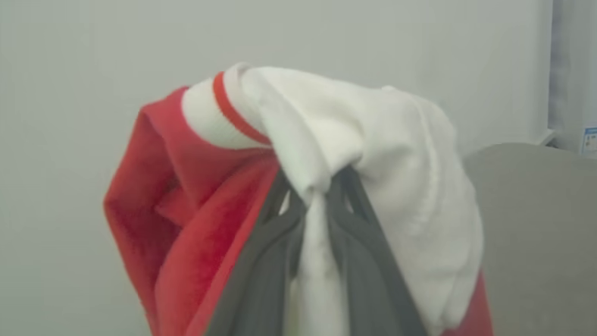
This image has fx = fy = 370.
[request] Q: distance between the surface at column 82, row 226 and the surface at column 11, row 321?
[1] 0.121 metres [2] 0.207 metres [3] 0.071 metres [4] 0.354 metres
[reply] [1] 0.121 metres
[request] Find the depth of the surface at column 96, row 233.
[1] 0.725 metres [2] 0.431 metres [3] 1.219 metres
[reply] [2] 0.431 metres
[request] Which is the more distant of the surface at column 11, row 321 and the surface at column 424, row 22?
[1] the surface at column 424, row 22 [2] the surface at column 11, row 321
[reply] [1] the surface at column 424, row 22
[request] How far is the surface at column 539, row 230 located from the surface at column 74, row 186?
[1] 0.924 metres [2] 0.313 metres [3] 0.538 metres [4] 0.182 metres
[reply] [3] 0.538 metres
[request] Measure how far the surface at column 102, row 37 and the surface at column 96, row 233 are from each other.
[1] 0.212 metres [2] 0.024 metres [3] 0.103 metres [4] 0.050 metres
[reply] [1] 0.212 metres
[request] Camera distance of the surface at column 74, row 186?
[1] 1.257 metres [2] 0.408 metres [3] 0.716 metres
[reply] [2] 0.408 metres
[request] Looking at this photo, what's the depth of the surface at column 539, row 230?
[1] 0.688 metres [2] 0.281 metres [3] 0.439 metres
[reply] [3] 0.439 metres
